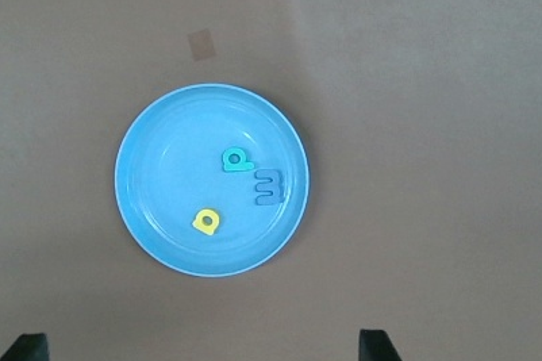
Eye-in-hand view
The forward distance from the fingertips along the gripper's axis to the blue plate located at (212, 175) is 38.8 cm.
